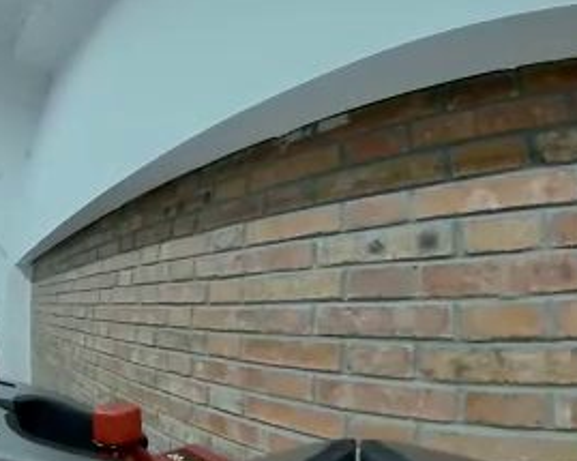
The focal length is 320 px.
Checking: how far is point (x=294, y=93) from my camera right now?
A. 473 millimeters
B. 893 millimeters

A

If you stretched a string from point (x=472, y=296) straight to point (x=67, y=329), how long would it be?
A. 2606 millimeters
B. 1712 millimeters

B

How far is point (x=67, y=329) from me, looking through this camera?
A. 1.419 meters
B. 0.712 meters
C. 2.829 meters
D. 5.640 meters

A

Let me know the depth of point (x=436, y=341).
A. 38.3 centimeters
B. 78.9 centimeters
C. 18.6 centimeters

A

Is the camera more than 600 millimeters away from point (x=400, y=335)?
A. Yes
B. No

B

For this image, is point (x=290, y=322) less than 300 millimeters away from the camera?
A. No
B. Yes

A

